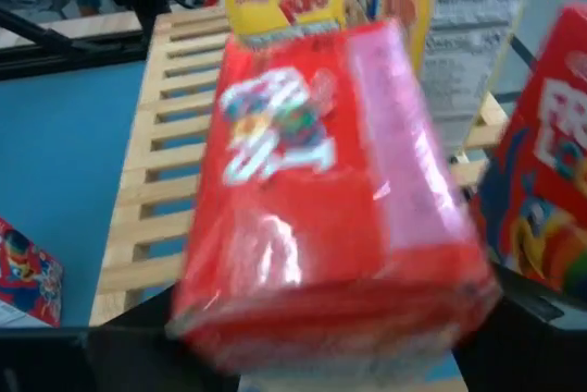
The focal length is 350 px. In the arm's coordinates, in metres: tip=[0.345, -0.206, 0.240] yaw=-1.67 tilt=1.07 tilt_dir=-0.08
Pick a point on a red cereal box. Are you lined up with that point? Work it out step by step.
Red cereal box: pixel (321, 185)
Where the gripper would land, going straight down: (352, 253)
Gap right in the image ≈ -0.008 m
Gap up in the image ≈ -0.014 m (as if seen from straight overhead; perspective puts the point's pixel above the landing spot)
Image right, in the arm's axes = (cos(yaw), sin(yaw)) = (cos(-1.67), sin(-1.67)) = (-0.099, -0.995)
Image up, in the arm's axes = (-sin(yaw), cos(yaw)) = (0.995, -0.099)
Move = gap right × image right + gap up × image up = -0.008 × (-0.099, -0.995) + (-0.014) × (0.995, -0.099) = (-0.013, 0.009) m
New position = tip + move = (0.345, -0.206) + (-0.013, 0.009) = (0.332, -0.197) m
Distance to move = √((-0.013)² + 0.009²) = 0.016 m
Lined up (within 0.02 m)? 0.016 < 0.02, so yes
